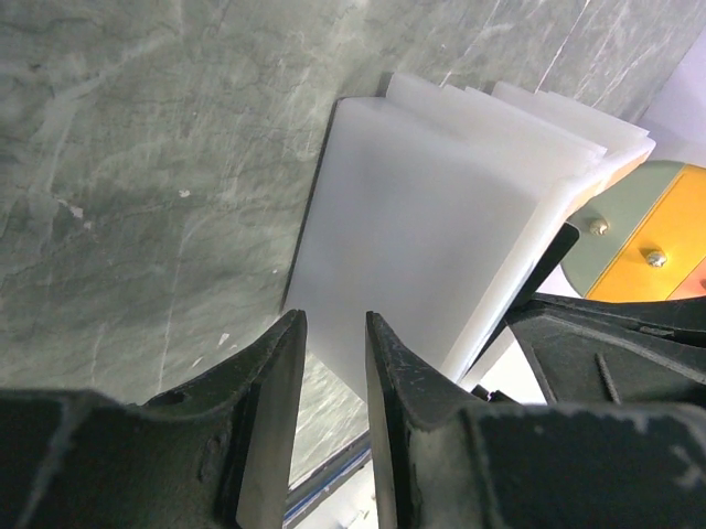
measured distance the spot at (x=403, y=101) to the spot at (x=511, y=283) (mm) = 73
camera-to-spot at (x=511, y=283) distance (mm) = 112
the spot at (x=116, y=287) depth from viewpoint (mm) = 116
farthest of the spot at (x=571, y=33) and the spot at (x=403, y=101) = spot at (x=571, y=33)
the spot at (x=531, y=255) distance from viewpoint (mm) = 107
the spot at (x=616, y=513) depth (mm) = 29
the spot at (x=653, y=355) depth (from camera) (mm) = 151
